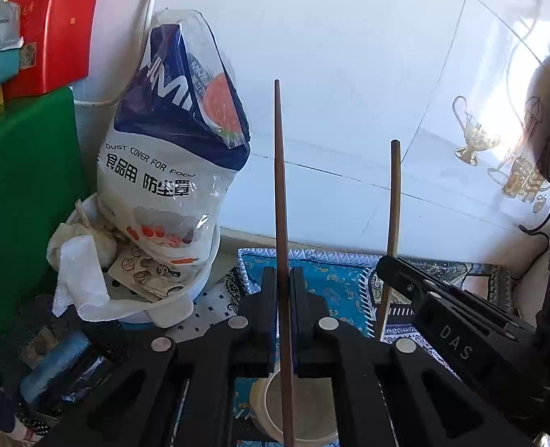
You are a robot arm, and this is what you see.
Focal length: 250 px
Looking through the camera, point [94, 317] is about 15.7cm away.
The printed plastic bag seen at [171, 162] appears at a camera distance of 17.8cm.
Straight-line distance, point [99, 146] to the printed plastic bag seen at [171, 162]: 19.2cm.
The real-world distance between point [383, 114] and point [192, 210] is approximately 22.5cm.
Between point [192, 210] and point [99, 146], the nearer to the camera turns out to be point [192, 210].
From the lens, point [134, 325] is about 21.2cm away.
